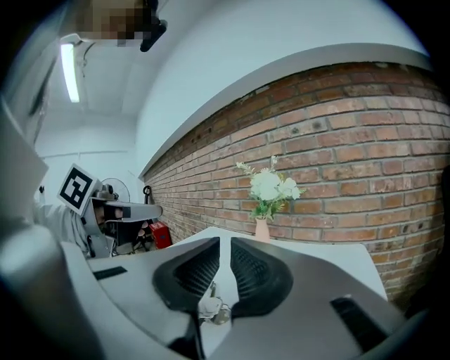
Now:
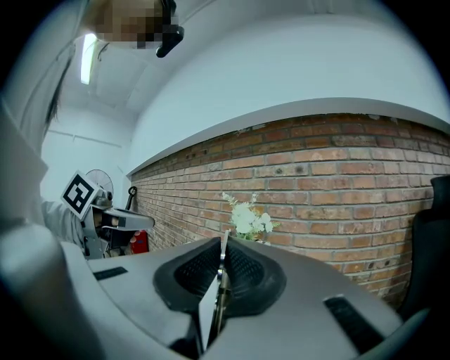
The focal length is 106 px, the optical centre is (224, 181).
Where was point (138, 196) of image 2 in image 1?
[153, 194]
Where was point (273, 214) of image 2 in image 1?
[297, 179]
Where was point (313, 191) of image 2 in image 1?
[337, 147]
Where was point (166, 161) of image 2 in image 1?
[172, 151]
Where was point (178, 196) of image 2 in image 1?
[190, 183]
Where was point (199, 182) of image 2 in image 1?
[209, 163]
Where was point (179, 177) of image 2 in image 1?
[188, 163]
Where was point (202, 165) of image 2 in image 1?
[210, 144]
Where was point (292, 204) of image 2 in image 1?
[317, 164]
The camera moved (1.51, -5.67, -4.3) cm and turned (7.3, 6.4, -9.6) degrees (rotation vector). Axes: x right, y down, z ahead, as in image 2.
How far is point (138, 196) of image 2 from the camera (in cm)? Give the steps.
Match in image 1: (153, 194)
Lens distortion: too large to triangulate
Depth by eye ≈ 148.9 cm
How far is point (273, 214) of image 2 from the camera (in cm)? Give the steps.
Match in image 1: (297, 179)
Lens distortion: too large to triangulate
Depth by eye ≈ 41.9 cm
